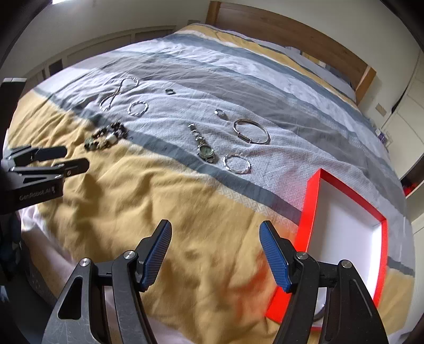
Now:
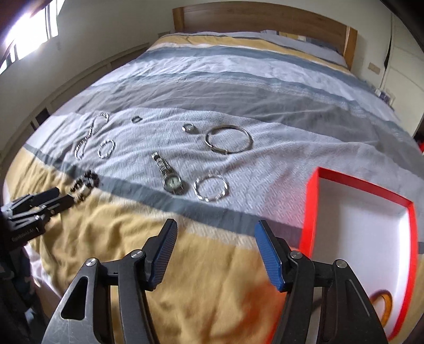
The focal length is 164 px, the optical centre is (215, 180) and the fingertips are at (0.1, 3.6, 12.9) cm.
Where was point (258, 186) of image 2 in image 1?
[273, 172]
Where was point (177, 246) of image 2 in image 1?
[208, 203]
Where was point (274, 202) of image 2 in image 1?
[283, 186]
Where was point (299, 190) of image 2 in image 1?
[301, 184]
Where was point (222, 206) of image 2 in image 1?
[246, 179]
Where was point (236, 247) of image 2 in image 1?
[256, 212]
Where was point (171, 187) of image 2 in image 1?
[204, 155]
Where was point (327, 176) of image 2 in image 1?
[326, 178]
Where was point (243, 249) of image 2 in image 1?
[261, 215]
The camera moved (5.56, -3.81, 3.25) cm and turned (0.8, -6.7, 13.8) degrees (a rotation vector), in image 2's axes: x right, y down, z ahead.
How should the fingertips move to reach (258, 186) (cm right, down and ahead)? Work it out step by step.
Match in image 1: (273, 172)
Lens distortion: small
Without the rotation = (273, 172) rotated by (-0.8, 6.7, -13.8) degrees = (292, 157)
Shift in x = 292 - 258 = 34 px
Pixels from centre = 292 - 215 = 77 px
Depth = (focal length * move right - pixels from centre * move ahead) / shift = (164 * 5.56 - 77 * 3.25) / 34 = (911.84 - 250.25) / 34 = 661.59 / 34 = 19.5 cm
Right of the camera = (x - centre x) * depth / focal length = (258 - 215) * 19.5 / 164 = 5.1 cm
Down from the camera = (y - centre y) * depth / focal length = (186 - 180) * 19.5 / 164 = 0.7 cm
From the fingertips = (right, down, depth) - fingertips = (5.1, 0.7, 19.5) - (0.1, 3.6, 12.9) = (5.0, -2.9, 6.6) cm
If I closed now, would that point be between the fingertips? no
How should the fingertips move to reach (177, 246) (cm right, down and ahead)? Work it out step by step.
Match in image 1: (208, 203)
Lens distortion: small
Without the rotation = (208, 203) rotated by (-0.8, 6.7, -13.8) degrees = (233, 204)
Shift in x = 233 - 177 = 56 px
Pixels from centre = 233 - 215 = 18 px
Depth = (focal length * move right - pixels from centre * move ahead) / shift = (164 * 5.56 - 18 * 3.25) / 56 = (911.84 - 58.5) / 56 = 853.34 / 56 = 15.2 cm
Right of the camera ≈ -3.8 cm
Down from the camera ≈ 6.6 cm
From the fingertips = (right, down, depth) - fingertips = (-3.8, 6.6, 15.2) - (0.1, 3.6, 12.9) = (-3.9, 3.0, 2.3) cm
If I closed now, would that point be between the fingertips? no
